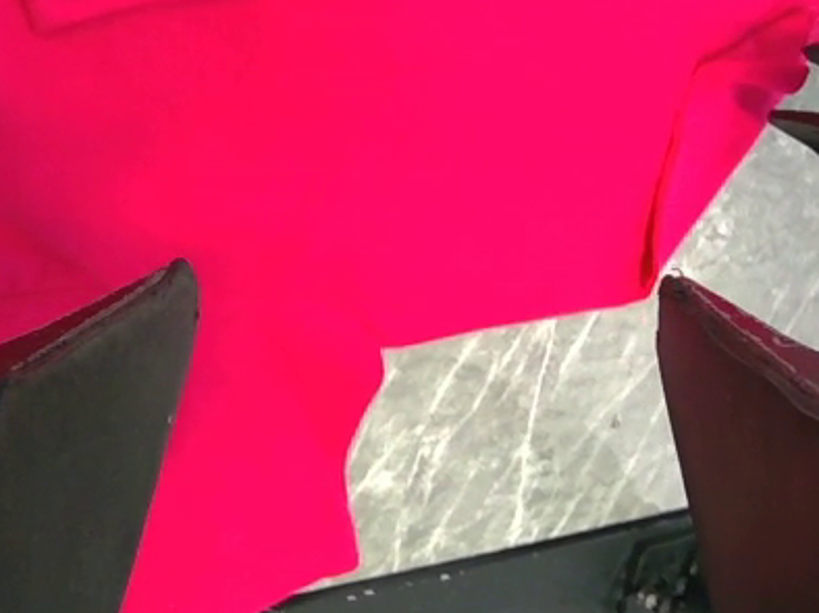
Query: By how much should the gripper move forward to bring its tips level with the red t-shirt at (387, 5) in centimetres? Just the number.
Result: 16.7
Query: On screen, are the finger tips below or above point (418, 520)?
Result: above
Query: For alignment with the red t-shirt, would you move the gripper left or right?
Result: left
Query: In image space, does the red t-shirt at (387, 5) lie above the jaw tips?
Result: yes
